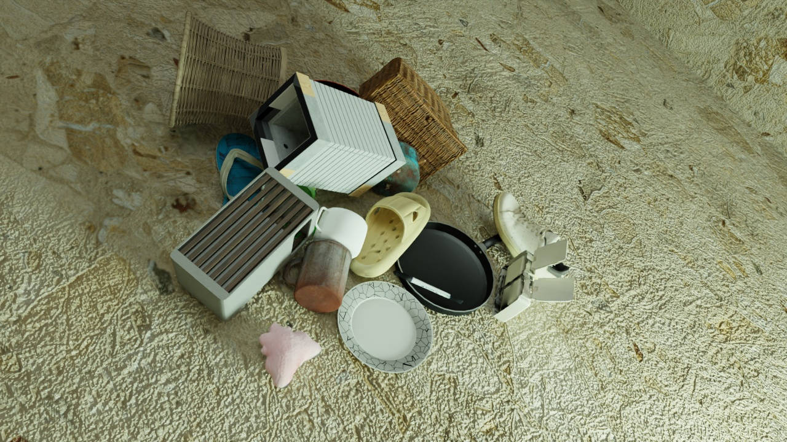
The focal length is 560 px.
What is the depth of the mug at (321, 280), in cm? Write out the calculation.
Edges: (320, 239), (320, 312)
Real span across the line of sight ≈ 13.4 cm
Span in the image = 312 - 239 = 73 px
Distance = focal length × real span / span in the image = 560 × 13.4 / 73 = 102.8 cm
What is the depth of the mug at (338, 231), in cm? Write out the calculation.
Edges: (317, 216), (364, 241)
Real span across the line of sight ≈ 10.0 cm
Span in the image = √((364 - 317)² + (241 - 216)²) = 53 px
Distance = focal length × real span / span in the image = 560 × 10.0 / 53 = 105.7 cm
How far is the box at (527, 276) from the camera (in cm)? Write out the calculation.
Edges: (494, 305), (574, 279)
Real span across the line of sight ≈ 17.2 cm
Span in the image = √((574 - 494)² + (305 - 279)²) = 84 px
Distance = focal length × real span / span in the image = 560 × 17.2 / 84 = 114.7 cm
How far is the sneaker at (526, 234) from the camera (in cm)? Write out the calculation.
Edges: (493, 207), (567, 272)
Real span across the line of sight ≈ 22.2 cm
Span in the image = √((567 - 493)² + (272 - 207)²) = 98 px
Distance = focal length × real span / span in the image = 560 × 22.2 / 98 = 126.9 cm
